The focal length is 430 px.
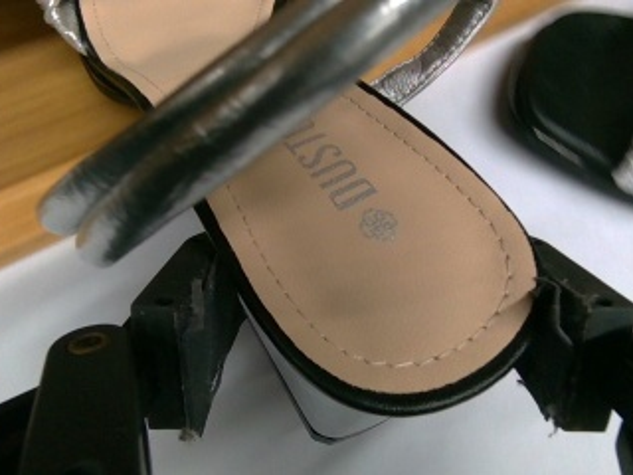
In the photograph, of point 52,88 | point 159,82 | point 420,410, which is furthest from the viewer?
point 52,88

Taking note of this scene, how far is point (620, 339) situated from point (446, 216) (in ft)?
0.117

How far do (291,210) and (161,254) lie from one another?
0.077 meters

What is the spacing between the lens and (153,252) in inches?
5.77

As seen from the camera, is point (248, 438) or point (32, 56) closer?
point (248, 438)

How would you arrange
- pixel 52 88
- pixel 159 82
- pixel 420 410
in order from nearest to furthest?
pixel 420 410 < pixel 159 82 < pixel 52 88

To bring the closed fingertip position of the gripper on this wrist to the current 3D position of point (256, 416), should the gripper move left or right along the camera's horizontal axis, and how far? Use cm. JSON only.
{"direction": "left", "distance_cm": 3.1}

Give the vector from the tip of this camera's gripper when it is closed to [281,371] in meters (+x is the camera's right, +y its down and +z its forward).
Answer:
(-0.023, 0.035, 0.023)

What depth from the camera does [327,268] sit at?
0.263ft

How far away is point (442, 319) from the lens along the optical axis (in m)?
0.075

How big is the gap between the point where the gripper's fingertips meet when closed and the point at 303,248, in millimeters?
35

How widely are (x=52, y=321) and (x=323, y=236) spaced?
0.103 meters

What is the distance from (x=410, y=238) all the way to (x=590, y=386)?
0.040 meters

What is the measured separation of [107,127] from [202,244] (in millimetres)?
89

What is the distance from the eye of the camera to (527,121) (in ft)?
0.520

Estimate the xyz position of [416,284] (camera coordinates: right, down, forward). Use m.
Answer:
(0.018, 0.008, 0.078)

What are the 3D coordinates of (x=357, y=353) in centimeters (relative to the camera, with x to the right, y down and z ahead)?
(0.7, 1.9, 7.2)

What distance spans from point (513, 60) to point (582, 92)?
4.0cm

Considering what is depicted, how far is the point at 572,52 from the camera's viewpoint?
0.166 metres

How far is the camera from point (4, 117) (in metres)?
0.151

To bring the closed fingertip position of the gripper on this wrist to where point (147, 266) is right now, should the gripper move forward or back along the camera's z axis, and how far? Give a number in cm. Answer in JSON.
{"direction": "forward", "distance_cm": 3.1}

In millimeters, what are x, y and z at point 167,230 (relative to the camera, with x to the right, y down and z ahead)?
(-52, -2, 150)

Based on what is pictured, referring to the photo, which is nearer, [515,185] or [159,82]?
[159,82]

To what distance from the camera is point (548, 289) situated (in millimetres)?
77

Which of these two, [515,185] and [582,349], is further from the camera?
[515,185]

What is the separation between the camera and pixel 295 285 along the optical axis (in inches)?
3.11

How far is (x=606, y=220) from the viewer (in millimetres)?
162
